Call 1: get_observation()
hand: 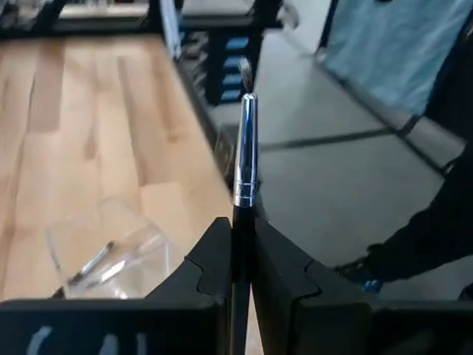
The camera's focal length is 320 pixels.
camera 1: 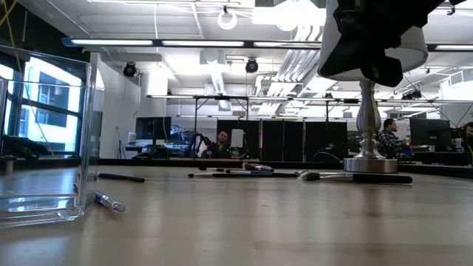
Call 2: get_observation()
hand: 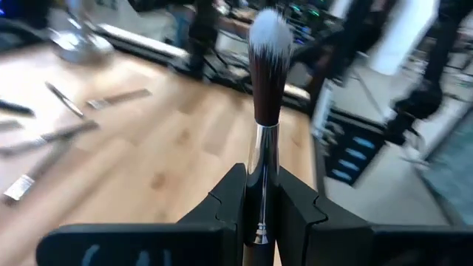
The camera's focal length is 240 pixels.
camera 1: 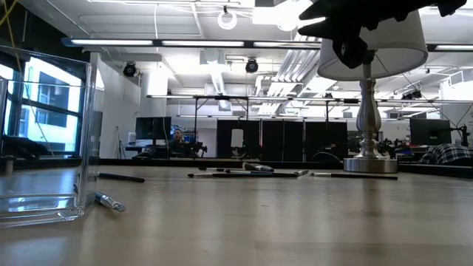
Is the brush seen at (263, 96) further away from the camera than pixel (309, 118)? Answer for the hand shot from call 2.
no

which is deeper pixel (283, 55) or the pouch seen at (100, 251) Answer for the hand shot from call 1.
pixel (283, 55)

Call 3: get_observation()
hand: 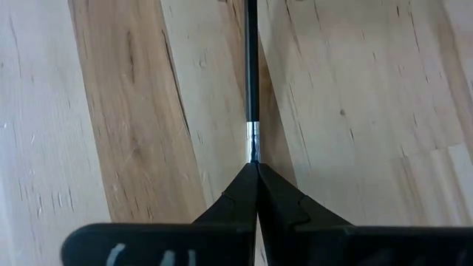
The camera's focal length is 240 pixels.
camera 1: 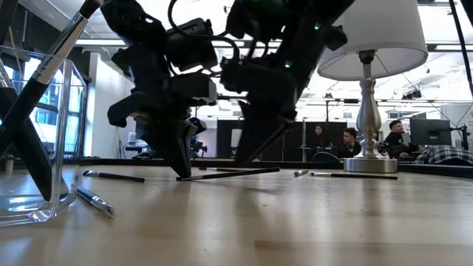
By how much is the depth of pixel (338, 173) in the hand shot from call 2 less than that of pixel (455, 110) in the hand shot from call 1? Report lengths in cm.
115.8 cm

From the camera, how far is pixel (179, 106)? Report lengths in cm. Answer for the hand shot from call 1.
46.8 cm

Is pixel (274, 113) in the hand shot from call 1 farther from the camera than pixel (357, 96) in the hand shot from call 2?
no

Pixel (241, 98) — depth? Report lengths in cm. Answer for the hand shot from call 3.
10.4 cm

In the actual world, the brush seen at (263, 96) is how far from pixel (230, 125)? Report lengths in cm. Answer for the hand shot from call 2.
46.5 cm

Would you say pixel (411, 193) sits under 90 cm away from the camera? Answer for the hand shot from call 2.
no

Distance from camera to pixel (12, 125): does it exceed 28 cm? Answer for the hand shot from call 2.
yes

